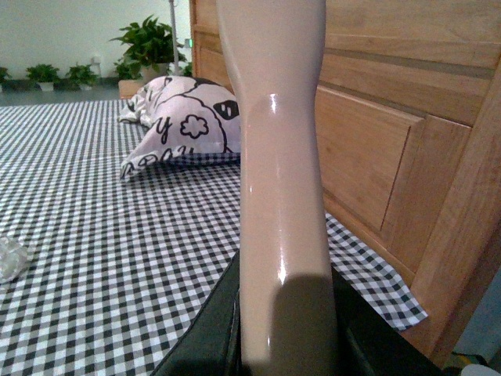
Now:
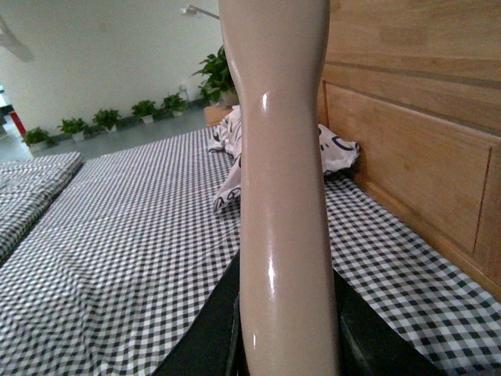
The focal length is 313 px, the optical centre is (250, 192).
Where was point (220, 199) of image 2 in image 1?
[129, 164]
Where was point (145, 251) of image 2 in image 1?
[26, 213]
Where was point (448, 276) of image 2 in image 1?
[358, 253]
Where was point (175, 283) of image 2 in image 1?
[64, 250]
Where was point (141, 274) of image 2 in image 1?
[16, 239]
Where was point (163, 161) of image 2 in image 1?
[63, 124]
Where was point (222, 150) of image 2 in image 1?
[136, 121]
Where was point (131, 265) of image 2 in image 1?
[2, 229]
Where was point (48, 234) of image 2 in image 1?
out of view
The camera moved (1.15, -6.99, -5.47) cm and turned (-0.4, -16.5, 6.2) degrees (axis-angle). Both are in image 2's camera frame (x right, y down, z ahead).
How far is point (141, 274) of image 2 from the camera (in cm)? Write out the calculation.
In image 1: (16, 239)
Lens distortion: small
With the camera's turn undone = (16, 239) rotated by (0.4, 16.5, -6.2) degrees = (139, 247)
Parallax in y = 247 − 274 = -27 px
Pixels from centre = 247 − 192 = 55 px
Depth = (focal length × move down − pixels from centre × move ahead) ÷ parallax = (313 × (-6.99) − 55 × (-5.47)) ÷ (-27) = (-2187.87 − (-300.85)) ÷ (-27) = -1887.02 ÷ (-27) = 69.9 cm
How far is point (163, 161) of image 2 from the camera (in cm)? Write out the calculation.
In image 1: (63, 124)
Lens distortion: small
With the camera's turn undone = (63, 124) rotated by (0.4, 16.5, -6.2) degrees = (164, 143)
Parallax in y = 143 − 161 = -18 px
Pixels from centre = 143 − 192 = -49 px
Depth = (focal length × move down − pixels from centre × move ahead) ÷ parallax = (313 × (-6.99) − (-49) × (-5.47)) ÷ (-18) = (-2187.87 − 268.03) ÷ (-18) = -2455.9 ÷ (-18) = 136.4 cm
